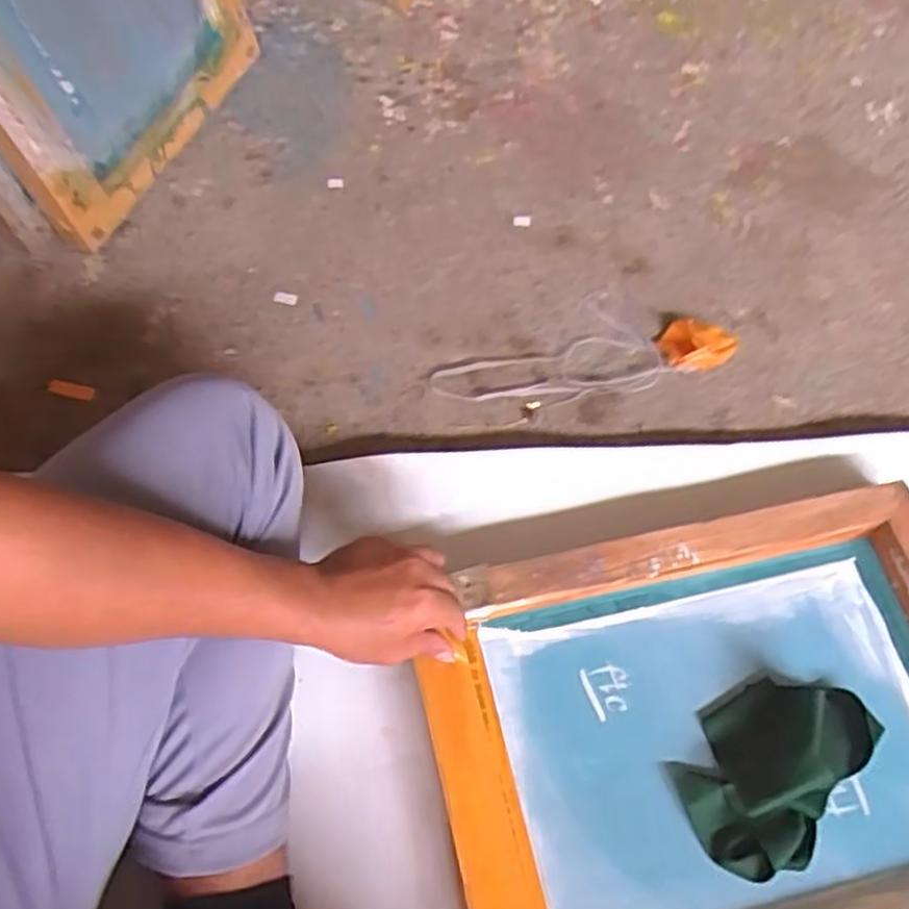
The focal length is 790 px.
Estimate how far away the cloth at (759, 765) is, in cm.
61.8
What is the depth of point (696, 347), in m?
0.806
